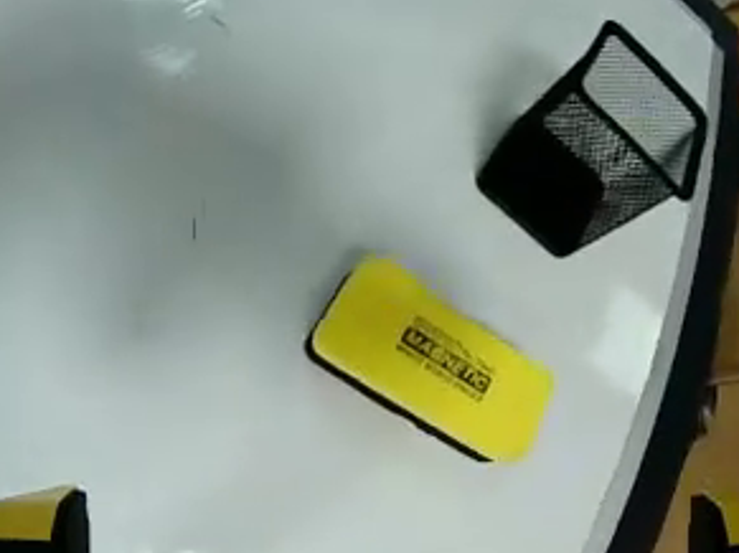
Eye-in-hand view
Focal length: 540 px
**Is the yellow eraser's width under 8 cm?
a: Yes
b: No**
a

